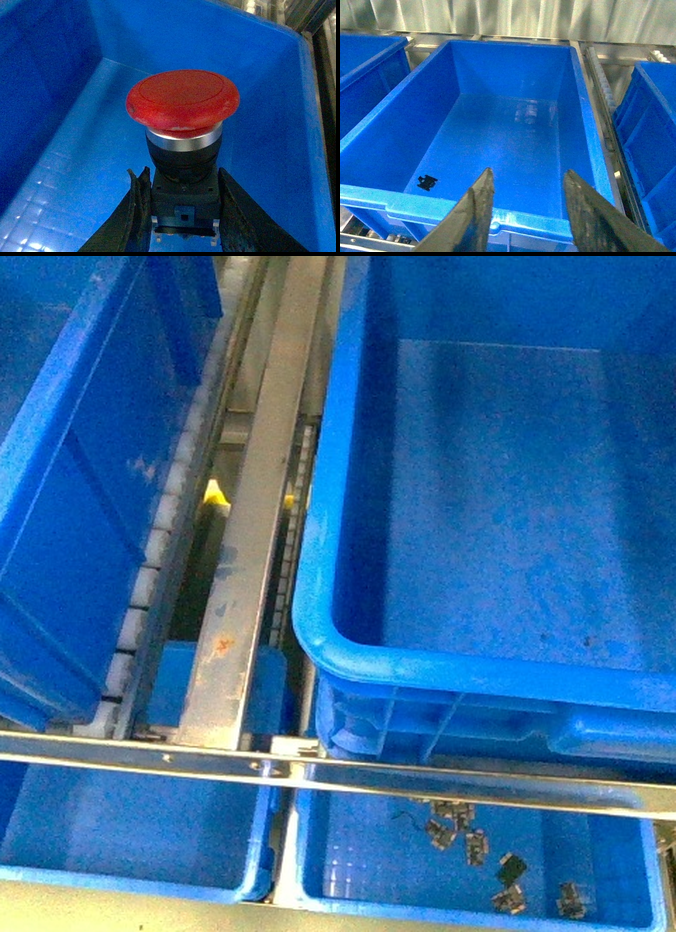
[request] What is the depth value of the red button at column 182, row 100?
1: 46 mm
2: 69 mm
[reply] 2
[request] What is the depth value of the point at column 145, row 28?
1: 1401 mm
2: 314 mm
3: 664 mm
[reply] 2
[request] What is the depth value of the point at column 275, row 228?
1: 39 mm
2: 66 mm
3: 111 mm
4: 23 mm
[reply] 2
